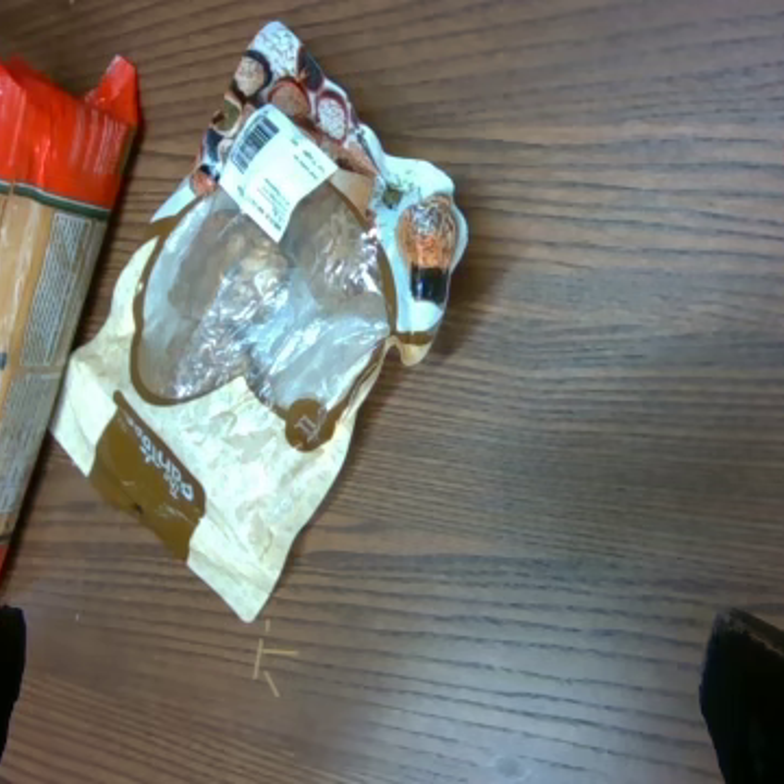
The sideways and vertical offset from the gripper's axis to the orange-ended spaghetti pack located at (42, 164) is 137mm to the left and 33mm up.
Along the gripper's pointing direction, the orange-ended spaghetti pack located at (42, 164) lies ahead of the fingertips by 242mm.
